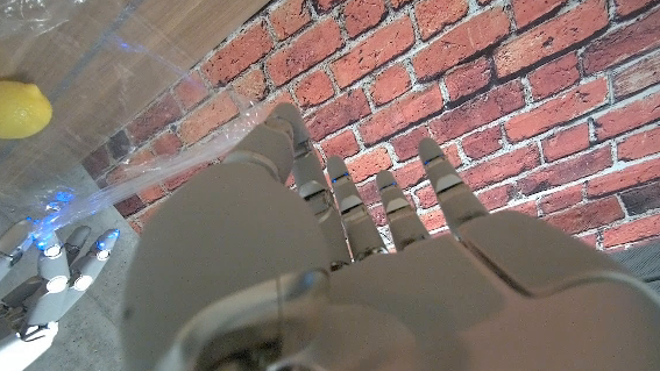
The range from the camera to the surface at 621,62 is 489 mm.
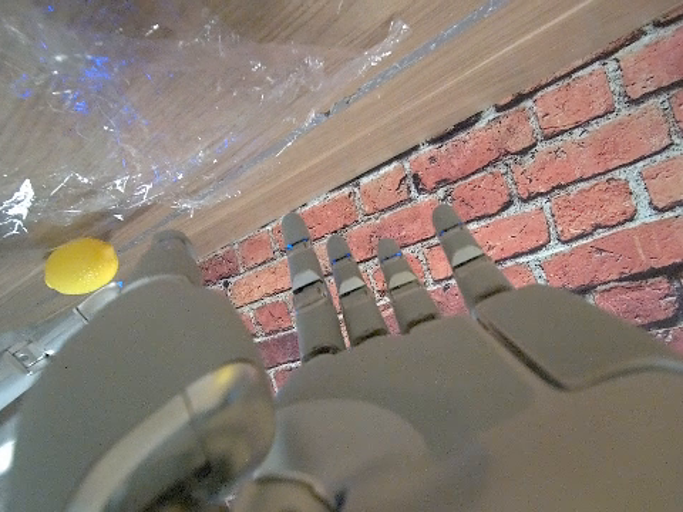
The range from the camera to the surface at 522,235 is 501 mm.
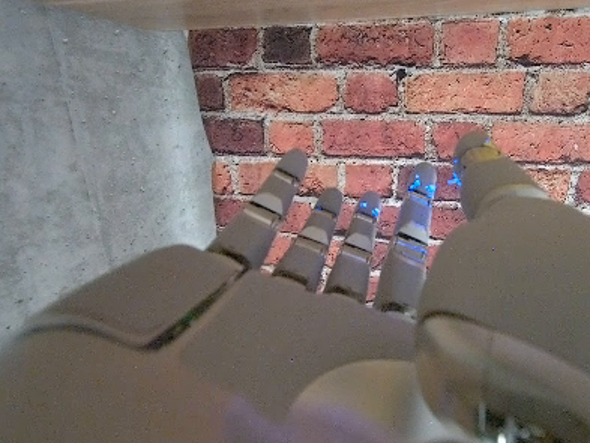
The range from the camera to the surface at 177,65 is 728 mm.
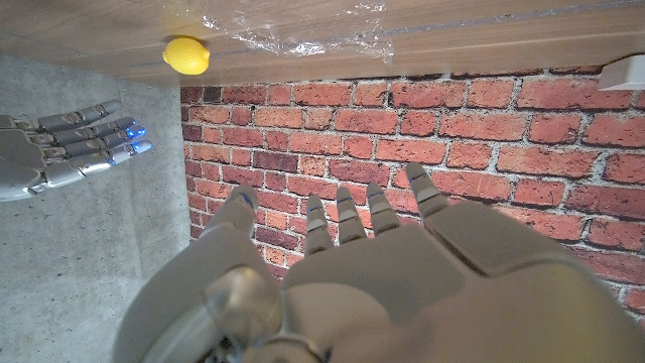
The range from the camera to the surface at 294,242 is 831 mm.
